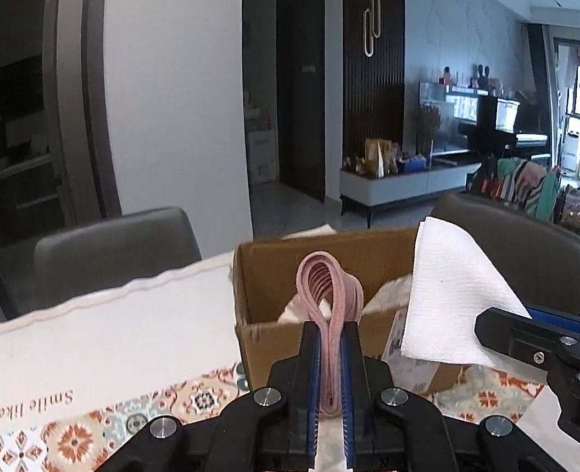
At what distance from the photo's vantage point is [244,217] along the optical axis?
1580 millimetres

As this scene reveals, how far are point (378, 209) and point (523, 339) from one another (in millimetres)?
2510

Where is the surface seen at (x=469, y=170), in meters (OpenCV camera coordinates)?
(1.685, -0.635, 2.845)

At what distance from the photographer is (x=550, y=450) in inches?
8.77

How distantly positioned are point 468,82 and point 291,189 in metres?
2.26

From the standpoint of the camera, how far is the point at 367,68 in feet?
7.95

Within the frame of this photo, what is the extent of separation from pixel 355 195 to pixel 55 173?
2.06 m

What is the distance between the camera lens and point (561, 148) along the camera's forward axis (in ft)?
12.19

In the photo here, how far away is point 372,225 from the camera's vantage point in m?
2.52

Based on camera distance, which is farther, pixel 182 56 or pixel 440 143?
pixel 440 143

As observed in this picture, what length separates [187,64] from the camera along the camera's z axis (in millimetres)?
1196

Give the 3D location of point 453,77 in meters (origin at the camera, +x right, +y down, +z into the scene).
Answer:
(1.618, -1.640, 2.874)

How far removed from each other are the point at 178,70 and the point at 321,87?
179.3cm

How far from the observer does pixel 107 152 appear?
1182mm

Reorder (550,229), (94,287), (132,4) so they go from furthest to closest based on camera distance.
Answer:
(132,4) > (94,287) > (550,229)

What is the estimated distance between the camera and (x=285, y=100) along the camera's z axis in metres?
3.33

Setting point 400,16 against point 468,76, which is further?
point 468,76

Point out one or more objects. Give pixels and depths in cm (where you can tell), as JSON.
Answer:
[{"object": "white cloth", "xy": [449, 301], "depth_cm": 14.2}, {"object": "folded pink ribbed cloth", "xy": [328, 290]}, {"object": "patterned tile-print cloth", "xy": [32, 466]}]
